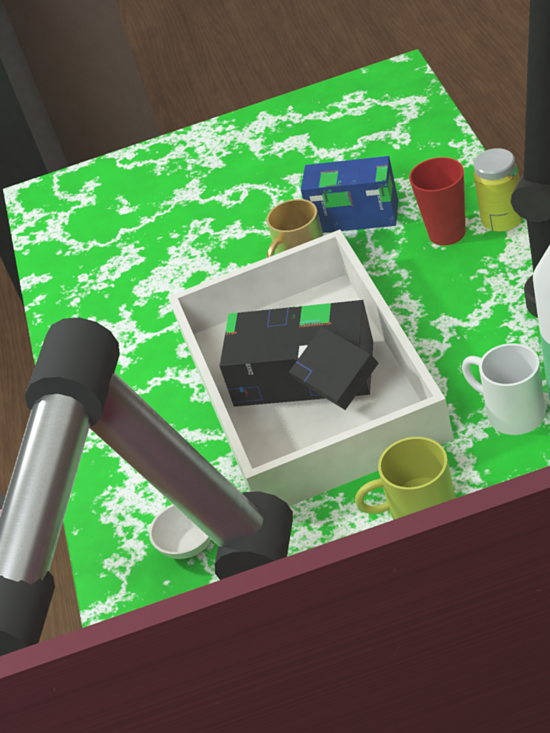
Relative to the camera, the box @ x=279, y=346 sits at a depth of 1.84 m.
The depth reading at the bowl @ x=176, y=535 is 1.76 m.
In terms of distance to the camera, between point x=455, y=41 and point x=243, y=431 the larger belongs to point x=455, y=41.
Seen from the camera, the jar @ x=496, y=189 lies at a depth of 1.97 m.
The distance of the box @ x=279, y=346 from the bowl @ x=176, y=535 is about 0.28 m.
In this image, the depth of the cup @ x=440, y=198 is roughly 1.97 m.
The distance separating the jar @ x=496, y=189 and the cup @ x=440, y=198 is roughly 0.08 m.
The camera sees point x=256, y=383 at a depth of 1.86 m.
